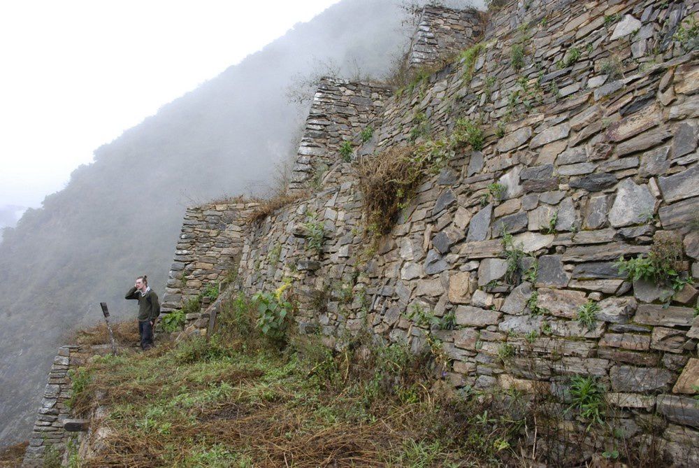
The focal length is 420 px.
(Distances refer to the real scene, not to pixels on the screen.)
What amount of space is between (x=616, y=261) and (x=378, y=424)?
2199 mm

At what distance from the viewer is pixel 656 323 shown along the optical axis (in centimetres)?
248

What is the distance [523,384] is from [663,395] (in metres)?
0.84

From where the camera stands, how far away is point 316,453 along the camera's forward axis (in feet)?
10.2

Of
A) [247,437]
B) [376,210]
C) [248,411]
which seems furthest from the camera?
[376,210]

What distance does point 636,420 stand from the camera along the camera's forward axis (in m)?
2.37

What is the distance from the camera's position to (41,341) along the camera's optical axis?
24.1m

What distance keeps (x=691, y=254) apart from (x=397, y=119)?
5.08m

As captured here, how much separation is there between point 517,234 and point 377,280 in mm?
1972

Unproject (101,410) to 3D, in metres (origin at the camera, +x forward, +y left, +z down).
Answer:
(4.51, 2.67, 1.91)

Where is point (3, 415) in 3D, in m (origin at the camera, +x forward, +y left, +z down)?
(17.67, 14.61, 7.65)

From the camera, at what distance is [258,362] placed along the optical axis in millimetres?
5797

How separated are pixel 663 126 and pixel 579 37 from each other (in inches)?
73.9

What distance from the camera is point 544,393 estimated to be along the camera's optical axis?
281 centimetres

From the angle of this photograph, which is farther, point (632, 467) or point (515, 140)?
point (515, 140)

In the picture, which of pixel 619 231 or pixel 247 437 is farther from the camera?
pixel 247 437

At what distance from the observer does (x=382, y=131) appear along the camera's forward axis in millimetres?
7227

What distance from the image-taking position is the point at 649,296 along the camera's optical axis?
2.57 metres

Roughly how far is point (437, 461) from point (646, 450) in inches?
48.3

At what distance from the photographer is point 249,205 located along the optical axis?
42.2ft

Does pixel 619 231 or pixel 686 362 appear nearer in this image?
pixel 686 362

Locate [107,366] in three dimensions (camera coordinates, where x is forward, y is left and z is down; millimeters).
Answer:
(6742, 3895, 2131)

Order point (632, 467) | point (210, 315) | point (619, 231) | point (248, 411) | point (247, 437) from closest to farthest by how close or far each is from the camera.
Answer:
point (632, 467) → point (619, 231) → point (247, 437) → point (248, 411) → point (210, 315)
